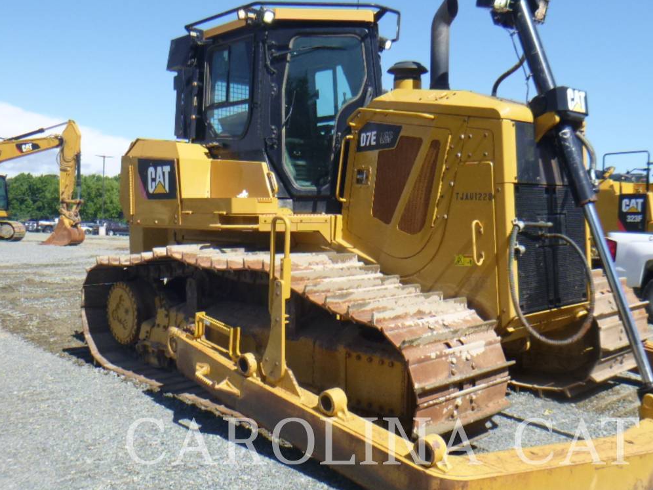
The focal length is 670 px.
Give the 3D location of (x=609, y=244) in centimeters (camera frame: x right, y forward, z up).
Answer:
(377, 879, 1)

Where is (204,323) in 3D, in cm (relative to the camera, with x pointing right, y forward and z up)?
(-88, 493, -57)

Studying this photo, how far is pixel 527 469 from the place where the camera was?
2952mm

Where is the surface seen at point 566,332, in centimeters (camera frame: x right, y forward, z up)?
(173, 477, -63)

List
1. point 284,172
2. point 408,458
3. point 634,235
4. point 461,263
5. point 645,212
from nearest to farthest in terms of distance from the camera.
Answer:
1. point 408,458
2. point 461,263
3. point 284,172
4. point 634,235
5. point 645,212

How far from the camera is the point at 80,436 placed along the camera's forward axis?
13.8 feet

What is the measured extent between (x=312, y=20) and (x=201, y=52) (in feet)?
4.01

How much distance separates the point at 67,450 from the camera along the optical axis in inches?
156

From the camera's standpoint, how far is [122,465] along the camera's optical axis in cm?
373

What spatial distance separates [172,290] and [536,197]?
3240 millimetres

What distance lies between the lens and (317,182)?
5.28 meters

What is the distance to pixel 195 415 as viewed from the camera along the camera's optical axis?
465 cm

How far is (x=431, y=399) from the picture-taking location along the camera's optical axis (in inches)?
133

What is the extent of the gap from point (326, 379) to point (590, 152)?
245 centimetres

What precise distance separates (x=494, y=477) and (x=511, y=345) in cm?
177

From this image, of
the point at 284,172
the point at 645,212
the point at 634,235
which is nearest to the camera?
the point at 284,172

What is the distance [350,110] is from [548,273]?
2.00m

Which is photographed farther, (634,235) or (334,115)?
(634,235)

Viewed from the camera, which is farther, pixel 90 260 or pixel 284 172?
pixel 90 260

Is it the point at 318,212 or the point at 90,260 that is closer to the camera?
the point at 318,212

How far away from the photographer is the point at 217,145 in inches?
225

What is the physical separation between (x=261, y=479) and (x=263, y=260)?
140 cm

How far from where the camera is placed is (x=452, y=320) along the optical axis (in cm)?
381
